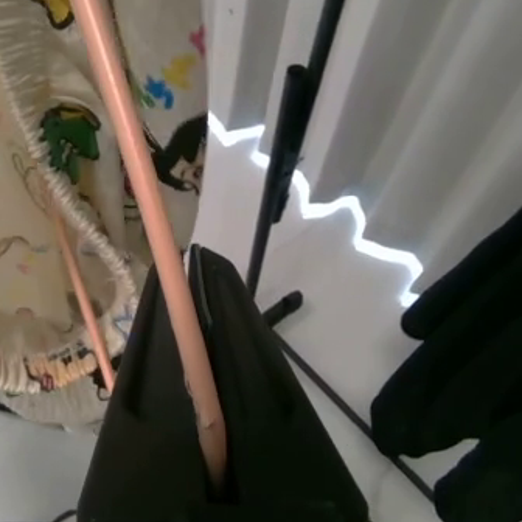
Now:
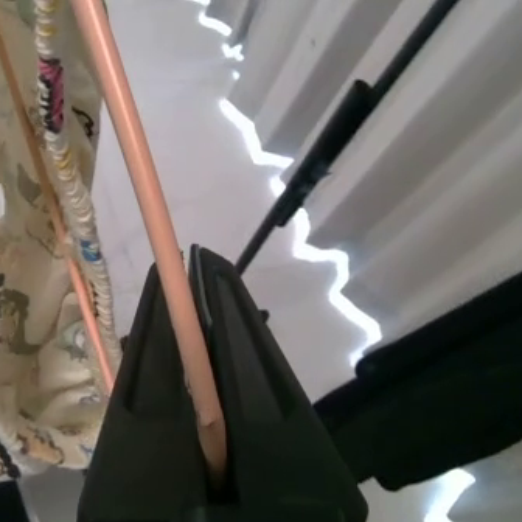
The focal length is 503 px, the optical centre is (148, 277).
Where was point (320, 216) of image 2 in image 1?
[314, 172]
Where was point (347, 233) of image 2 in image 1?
[346, 179]
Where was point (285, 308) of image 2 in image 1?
[316, 278]
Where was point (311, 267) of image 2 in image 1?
[327, 223]
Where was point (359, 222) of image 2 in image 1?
[353, 165]
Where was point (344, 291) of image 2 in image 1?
[366, 235]
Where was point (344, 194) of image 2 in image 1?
[326, 144]
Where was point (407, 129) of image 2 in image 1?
[362, 58]
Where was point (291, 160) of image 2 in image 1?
[261, 128]
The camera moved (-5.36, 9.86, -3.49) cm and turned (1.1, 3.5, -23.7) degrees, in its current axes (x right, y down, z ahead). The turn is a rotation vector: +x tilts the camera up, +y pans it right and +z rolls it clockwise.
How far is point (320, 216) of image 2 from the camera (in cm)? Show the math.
Match in image 1: (314, 172)
Lens distortion: small
Without the rotation = (314, 172) rotated by (-1.1, -3.5, 23.7) degrees = (306, 251)
Parallax in y = 251 - 216 = 35 px
Pixels from centre = 251 - 277 = -26 px
Depth = (focal length * move down - pixels from centre * move ahead) / parallax = (503 * 9.86 - (-26) * (-3.49)) / 35 = (4959.58 - 90.74) / 35 = 4868.84 / 35 = 139.1 cm
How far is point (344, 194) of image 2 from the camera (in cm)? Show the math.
Match in image 1: (326, 144)
Lens distortion: small
Without the rotation = (326, 144) rotated by (-1.1, -3.5, 23.7) degrees = (328, 231)
Parallax in y = 231 - 194 = 37 px
Pixels from centre = 231 - 277 = -46 px
Depth = (focal length * move down - pixels from centre * move ahead) / parallax = (503 * 9.86 - (-46) * (-3.49)) / 37 = (4959.58 - 160.54) / 37 = 4799.04 / 37 = 129.7 cm
